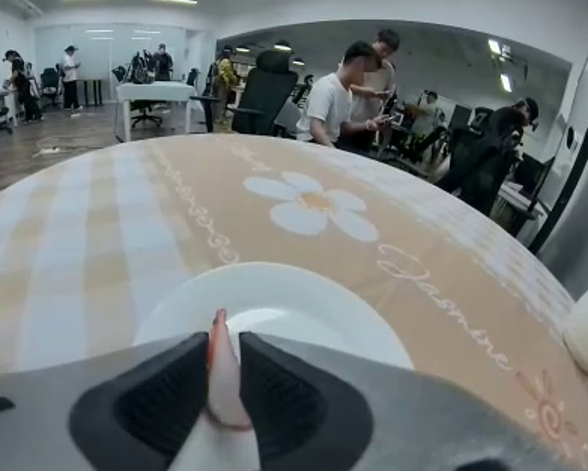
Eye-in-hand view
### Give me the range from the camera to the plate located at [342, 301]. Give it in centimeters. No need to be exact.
16 cm

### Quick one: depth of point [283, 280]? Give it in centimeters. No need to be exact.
16 cm

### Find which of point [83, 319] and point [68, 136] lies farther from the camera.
Point [68, 136]

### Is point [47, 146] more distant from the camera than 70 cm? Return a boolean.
True

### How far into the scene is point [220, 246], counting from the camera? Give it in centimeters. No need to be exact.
18 cm

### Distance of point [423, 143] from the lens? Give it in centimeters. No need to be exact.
389 cm

